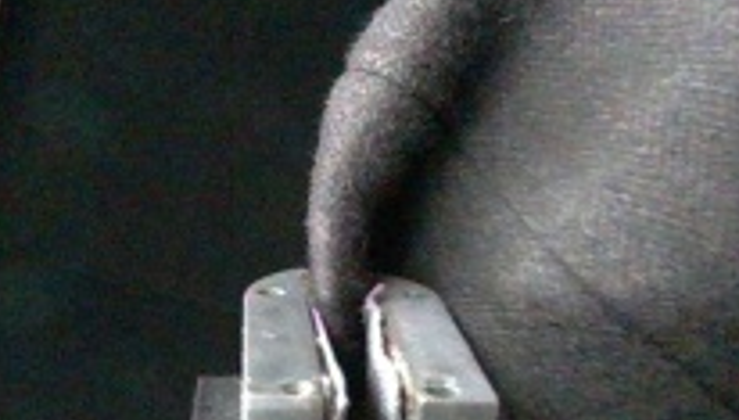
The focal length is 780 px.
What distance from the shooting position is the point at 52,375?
1160 millimetres

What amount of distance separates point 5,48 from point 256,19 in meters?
0.373

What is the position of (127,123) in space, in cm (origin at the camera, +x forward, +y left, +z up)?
(115.4, 36.5, 13.0)

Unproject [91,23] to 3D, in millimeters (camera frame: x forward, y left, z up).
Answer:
(1110, 402, 269)

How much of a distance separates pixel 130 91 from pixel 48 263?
0.945 ft

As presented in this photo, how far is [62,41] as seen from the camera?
1.096m

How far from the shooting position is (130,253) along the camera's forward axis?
3.890ft

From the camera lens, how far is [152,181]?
118.3 centimetres

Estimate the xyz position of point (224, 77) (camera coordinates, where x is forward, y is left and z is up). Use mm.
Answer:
(1209, 227, 203)

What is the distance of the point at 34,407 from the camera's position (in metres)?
1.155

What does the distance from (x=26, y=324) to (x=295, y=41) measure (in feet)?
1.994

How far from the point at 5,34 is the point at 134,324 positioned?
1.553 ft

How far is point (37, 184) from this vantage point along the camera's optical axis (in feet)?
3.632

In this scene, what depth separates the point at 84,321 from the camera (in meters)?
1.168

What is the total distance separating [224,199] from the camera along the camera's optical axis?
1239mm

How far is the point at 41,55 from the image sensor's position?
108.4 centimetres

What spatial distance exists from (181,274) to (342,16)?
1.589 ft

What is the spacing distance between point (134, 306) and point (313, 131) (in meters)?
0.405
